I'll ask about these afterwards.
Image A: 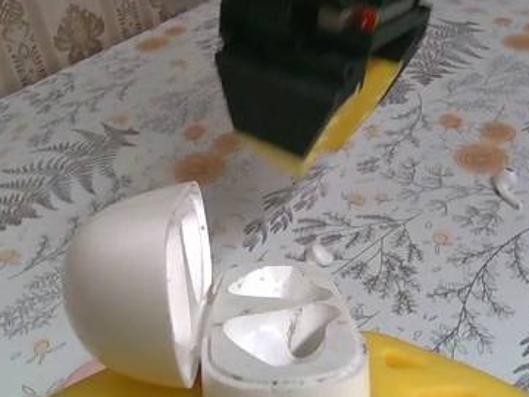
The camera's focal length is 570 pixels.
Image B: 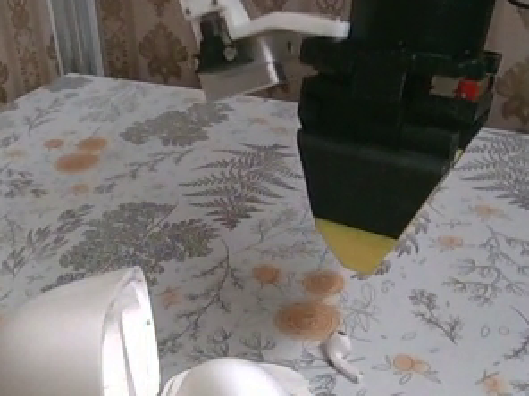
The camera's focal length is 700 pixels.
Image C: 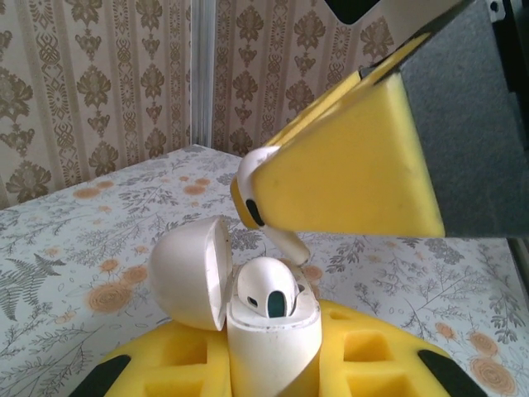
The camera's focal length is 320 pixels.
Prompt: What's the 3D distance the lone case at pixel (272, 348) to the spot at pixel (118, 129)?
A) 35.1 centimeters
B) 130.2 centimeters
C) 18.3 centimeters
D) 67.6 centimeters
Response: D

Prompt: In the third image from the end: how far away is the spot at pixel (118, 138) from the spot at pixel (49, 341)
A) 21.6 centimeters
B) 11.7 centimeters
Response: A

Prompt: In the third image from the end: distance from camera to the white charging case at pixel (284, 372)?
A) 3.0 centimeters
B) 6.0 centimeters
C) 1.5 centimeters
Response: B

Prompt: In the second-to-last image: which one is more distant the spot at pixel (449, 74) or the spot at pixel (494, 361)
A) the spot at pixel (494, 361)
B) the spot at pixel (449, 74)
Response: A

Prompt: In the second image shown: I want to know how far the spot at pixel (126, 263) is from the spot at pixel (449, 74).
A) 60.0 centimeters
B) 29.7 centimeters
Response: B

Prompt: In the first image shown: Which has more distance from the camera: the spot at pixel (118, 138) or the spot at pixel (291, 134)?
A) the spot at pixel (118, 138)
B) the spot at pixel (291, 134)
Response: A

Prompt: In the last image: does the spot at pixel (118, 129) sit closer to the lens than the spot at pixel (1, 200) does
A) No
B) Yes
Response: A

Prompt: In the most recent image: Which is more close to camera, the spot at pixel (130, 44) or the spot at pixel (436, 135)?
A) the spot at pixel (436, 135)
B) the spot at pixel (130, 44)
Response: A

